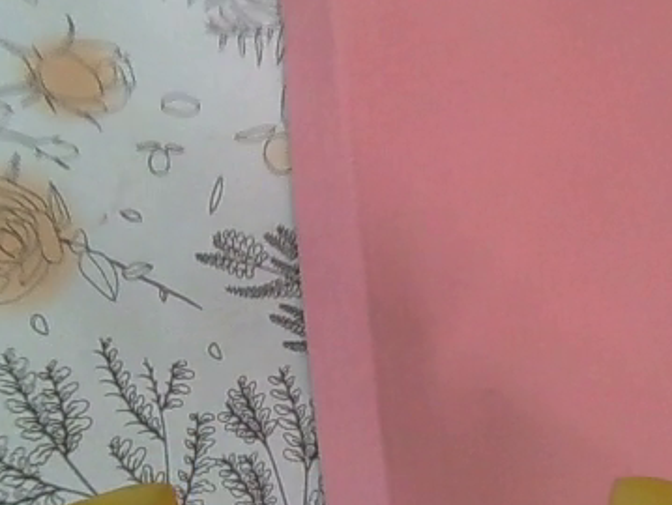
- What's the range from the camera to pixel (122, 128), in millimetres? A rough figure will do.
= 165
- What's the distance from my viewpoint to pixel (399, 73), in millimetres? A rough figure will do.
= 153
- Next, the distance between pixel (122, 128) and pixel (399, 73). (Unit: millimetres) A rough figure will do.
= 63
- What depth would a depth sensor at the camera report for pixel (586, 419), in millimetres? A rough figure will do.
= 169
